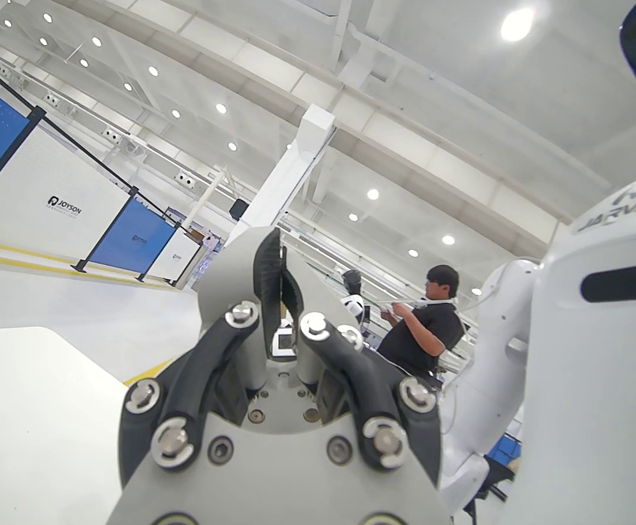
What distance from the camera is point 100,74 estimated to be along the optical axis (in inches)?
205.77

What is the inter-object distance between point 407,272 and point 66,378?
6.253m

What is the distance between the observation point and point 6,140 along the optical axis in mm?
1569

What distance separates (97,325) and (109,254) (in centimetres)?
155.2

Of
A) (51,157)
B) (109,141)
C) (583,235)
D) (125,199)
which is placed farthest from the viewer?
(109,141)

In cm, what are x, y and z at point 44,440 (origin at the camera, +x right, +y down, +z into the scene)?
(-37.4, 24.7, 32.7)

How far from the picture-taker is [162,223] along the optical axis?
3853 millimetres

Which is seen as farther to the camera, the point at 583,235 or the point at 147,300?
the point at 147,300

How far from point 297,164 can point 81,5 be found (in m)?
4.877

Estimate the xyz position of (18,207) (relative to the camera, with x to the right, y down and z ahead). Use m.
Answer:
(-2.410, -0.437, 1.897)

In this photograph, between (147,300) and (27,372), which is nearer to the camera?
(27,372)

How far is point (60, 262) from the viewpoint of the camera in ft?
8.420

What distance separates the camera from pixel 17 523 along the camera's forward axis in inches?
8.64

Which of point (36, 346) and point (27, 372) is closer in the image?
point (27, 372)

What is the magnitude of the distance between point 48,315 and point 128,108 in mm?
5721

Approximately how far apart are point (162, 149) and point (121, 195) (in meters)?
3.289

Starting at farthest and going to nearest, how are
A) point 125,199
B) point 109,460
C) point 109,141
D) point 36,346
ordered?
point 109,141, point 125,199, point 36,346, point 109,460

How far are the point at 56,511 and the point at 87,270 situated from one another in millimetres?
3530

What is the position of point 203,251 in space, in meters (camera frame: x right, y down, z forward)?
(-2.254, -0.224, 5.324)

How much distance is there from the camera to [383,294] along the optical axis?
6.143 meters

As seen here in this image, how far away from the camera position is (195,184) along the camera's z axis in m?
5.602

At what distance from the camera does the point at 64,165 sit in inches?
82.09

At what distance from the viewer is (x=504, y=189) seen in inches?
141.79
